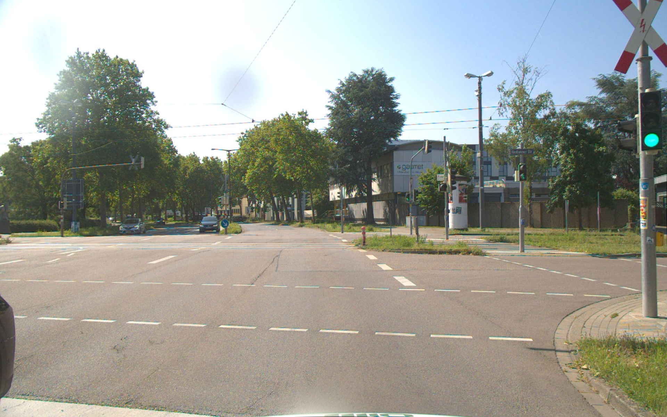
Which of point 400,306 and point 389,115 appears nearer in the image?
point 400,306

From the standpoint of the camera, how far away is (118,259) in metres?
18.5

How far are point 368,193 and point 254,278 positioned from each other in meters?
56.4

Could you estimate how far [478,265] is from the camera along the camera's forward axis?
50.7 feet

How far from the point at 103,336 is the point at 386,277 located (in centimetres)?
708

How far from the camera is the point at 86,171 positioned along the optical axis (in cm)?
5524

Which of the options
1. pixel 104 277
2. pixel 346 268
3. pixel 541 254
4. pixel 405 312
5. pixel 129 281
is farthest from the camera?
pixel 541 254

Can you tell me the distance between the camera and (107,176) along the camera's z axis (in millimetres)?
55384

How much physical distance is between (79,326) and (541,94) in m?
45.4

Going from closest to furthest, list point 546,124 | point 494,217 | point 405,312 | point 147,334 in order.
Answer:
point 147,334 → point 405,312 → point 546,124 → point 494,217

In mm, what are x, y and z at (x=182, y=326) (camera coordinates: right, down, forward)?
(-2079, 1538, 7469)

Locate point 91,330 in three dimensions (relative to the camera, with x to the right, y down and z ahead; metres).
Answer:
(-3.21, 1.55, 7.28)

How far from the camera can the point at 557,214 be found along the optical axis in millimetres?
49059

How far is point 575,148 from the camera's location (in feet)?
139

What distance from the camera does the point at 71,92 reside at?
5582 cm

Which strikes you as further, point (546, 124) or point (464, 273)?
point (546, 124)

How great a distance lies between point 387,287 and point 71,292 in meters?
6.17

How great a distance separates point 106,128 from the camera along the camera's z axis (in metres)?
54.8

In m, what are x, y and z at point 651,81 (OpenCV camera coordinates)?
(38.45, -14.48, 68.94)

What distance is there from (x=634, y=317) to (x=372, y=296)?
4160 millimetres

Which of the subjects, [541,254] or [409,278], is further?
[541,254]

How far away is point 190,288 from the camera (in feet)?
37.0

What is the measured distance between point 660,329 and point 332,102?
63.8 metres
